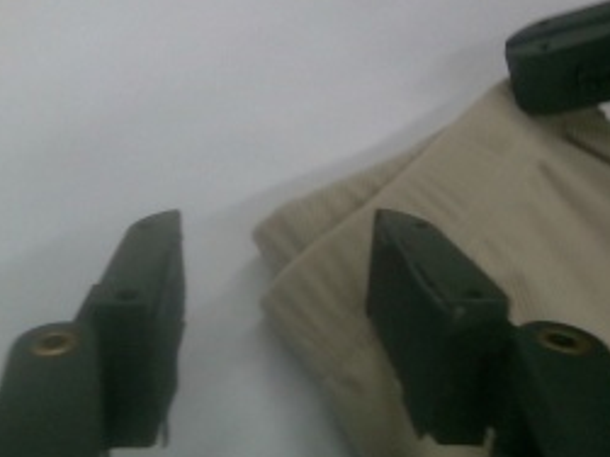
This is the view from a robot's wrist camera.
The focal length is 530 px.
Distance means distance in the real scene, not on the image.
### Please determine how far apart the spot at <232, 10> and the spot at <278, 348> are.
The estimated distance from the spot at <278, 348> to the spot at <232, 10> is 139 mm.

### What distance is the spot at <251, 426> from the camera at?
By my estimate, the spot at <251, 426> is 118 mm from the camera.

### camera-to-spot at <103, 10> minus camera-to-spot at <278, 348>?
Relative to the camera, the spot at <103, 10> is deeper than the spot at <278, 348> by 63 mm.

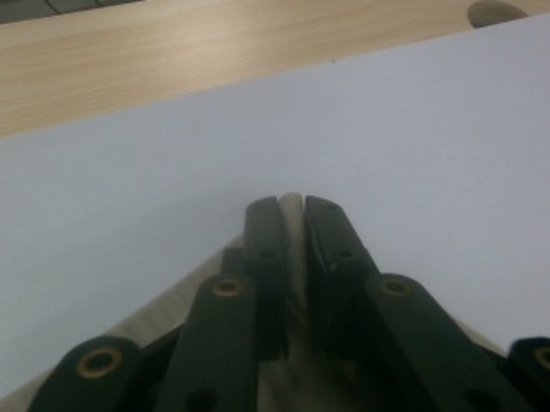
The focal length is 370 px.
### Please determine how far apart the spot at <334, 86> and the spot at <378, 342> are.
The estimated distance from the spot at <378, 342> to the spot at <334, 86> is 140 mm.

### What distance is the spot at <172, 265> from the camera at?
By my estimate, the spot at <172, 265> is 128 mm from the camera.

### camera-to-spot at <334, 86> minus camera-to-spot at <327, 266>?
Relative to the camera, the spot at <334, 86> is deeper than the spot at <327, 266> by 101 mm.

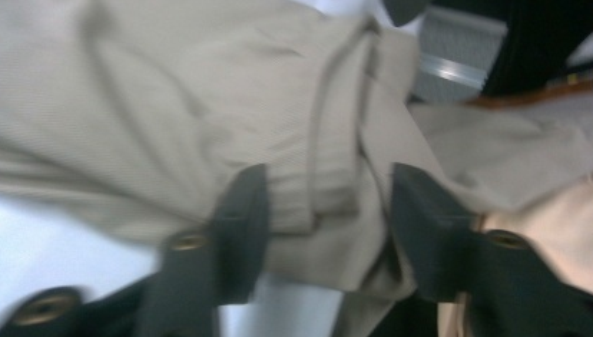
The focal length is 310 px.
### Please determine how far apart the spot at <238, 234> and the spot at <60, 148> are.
The estimated distance from the spot at <60, 148> to the spot at <238, 234> is 90 mm.

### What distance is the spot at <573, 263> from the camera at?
By my estimate, the spot at <573, 263> is 182 mm from the camera.

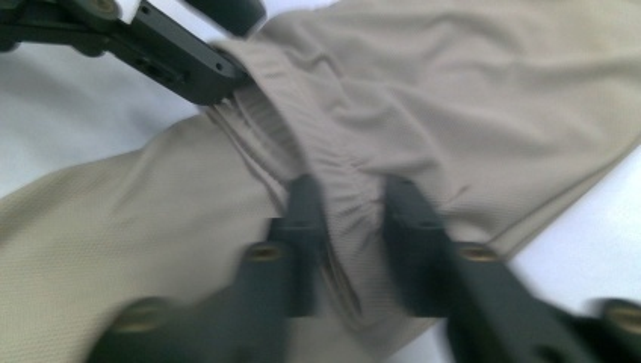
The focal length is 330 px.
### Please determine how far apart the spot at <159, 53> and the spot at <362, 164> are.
The estimated distance from the spot at <362, 164> to the spot at <159, 53> is 79 mm.

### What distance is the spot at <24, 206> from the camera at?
By my estimate, the spot at <24, 206> is 95 mm from the camera.

